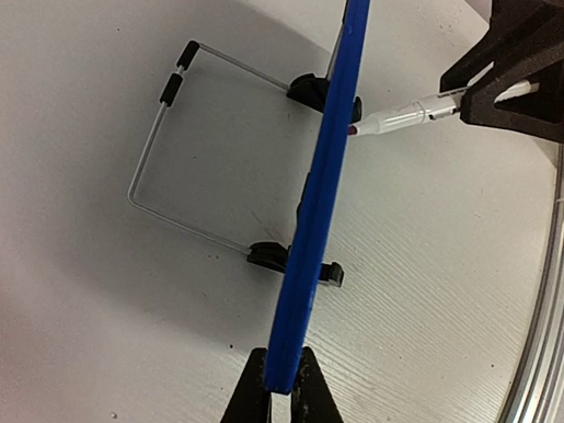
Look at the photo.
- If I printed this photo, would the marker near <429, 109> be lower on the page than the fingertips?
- Nope.
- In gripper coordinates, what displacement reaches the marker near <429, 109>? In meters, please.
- 0.057 m right, 0.049 m up, 0.076 m forward.
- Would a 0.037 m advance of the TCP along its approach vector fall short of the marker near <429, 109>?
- Yep.
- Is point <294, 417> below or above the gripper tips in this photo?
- Below.
